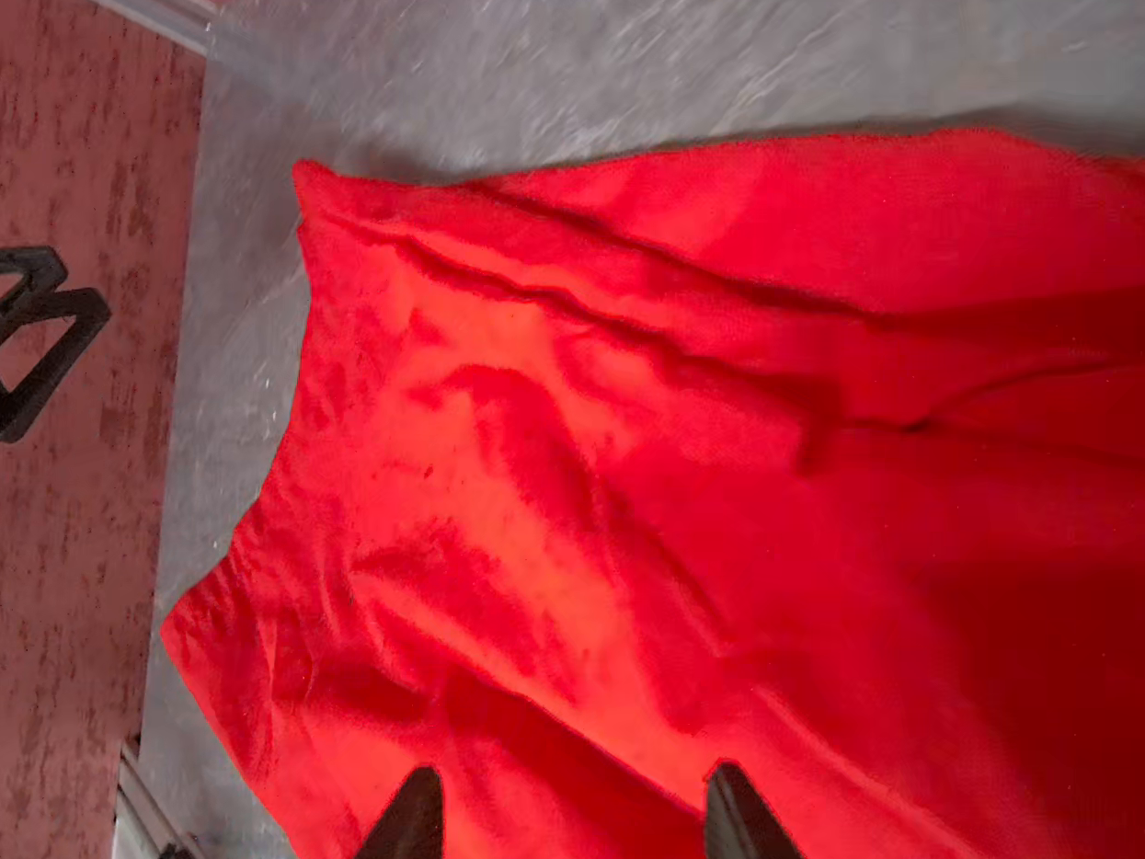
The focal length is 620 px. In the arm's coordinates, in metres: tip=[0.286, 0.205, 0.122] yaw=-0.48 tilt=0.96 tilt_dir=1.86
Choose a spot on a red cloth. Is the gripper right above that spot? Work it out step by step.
Red cloth: pixel (576, 770)
Where the gripper would land: (766, 720)
Offset right in the image ≈ -0.087 m
Offset up in the image ≈ -0.034 m
Image right, in the arm's axes = (cos(yaw), sin(yaw)) = (cos(-0.48), sin(-0.48)) = (0.887, -0.462)
Image up, in the arm's axes = (-sin(yaw), cos(yaw)) = (0.462, 0.887)
Move = offset right × image right + offset up × image up = -0.087 × (0.887, -0.462) + (-0.034) × (0.462, 0.887) = (-0.093, 0.010) m
New position = tip + move = (0.286, 0.205) + (-0.093, 0.010) = (0.193, 0.215) m
Distance to move = √((-0.093)² + 0.010²) = 0.094 m
Lined up (within 0.02 m)? 0.094 ≥ 0.02, so no
